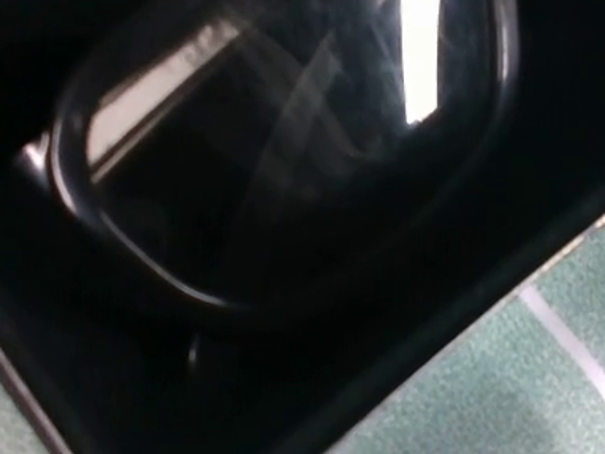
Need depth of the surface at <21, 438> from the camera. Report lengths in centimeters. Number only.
12.7

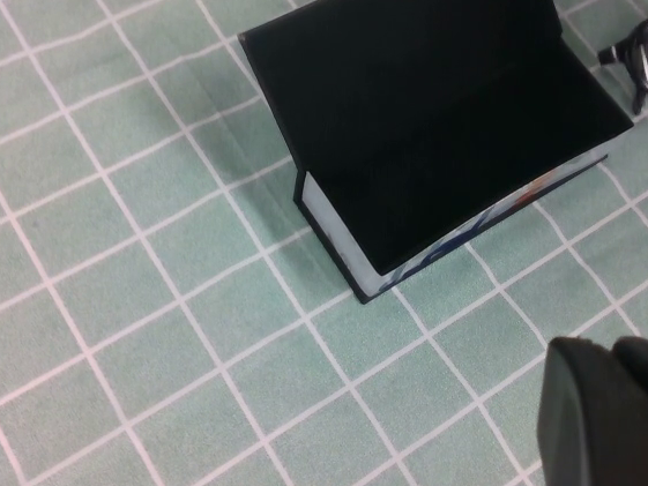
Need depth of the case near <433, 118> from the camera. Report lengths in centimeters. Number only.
33.6

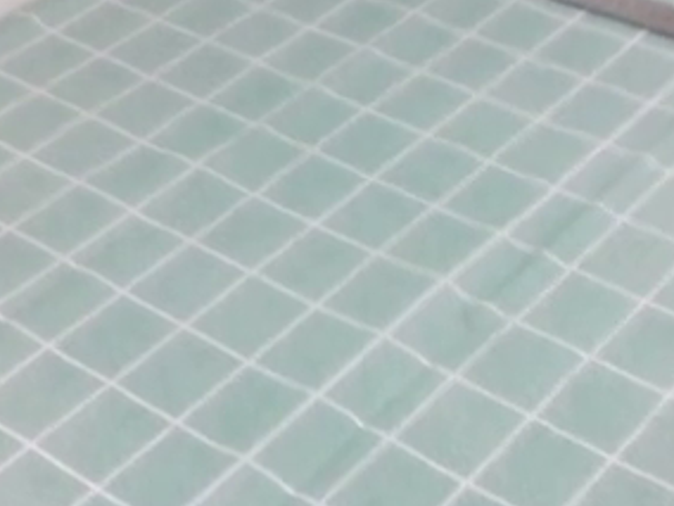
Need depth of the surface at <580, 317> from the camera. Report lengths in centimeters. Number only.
63.0

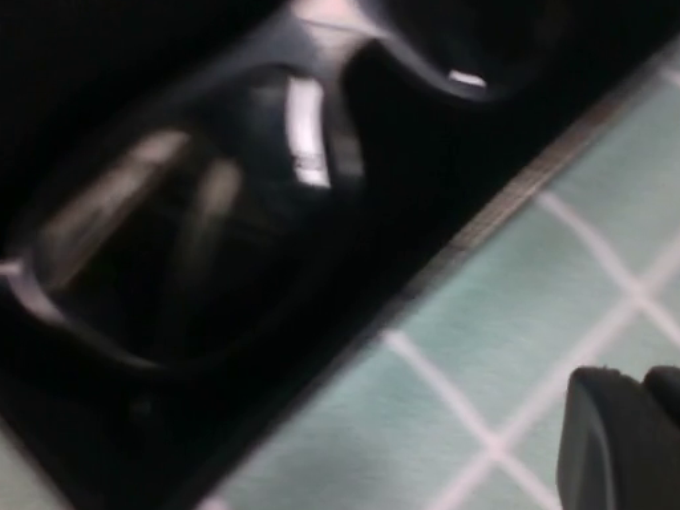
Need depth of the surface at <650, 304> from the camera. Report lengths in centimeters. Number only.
16.9

